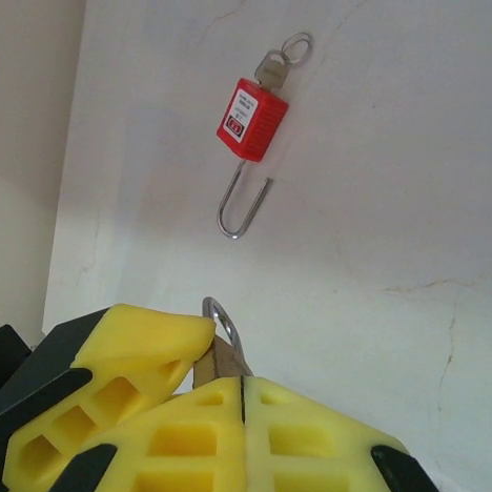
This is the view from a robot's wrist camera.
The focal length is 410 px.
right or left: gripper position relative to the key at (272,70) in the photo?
left

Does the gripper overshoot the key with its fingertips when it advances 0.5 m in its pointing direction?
yes

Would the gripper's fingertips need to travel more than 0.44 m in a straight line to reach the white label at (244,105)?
no

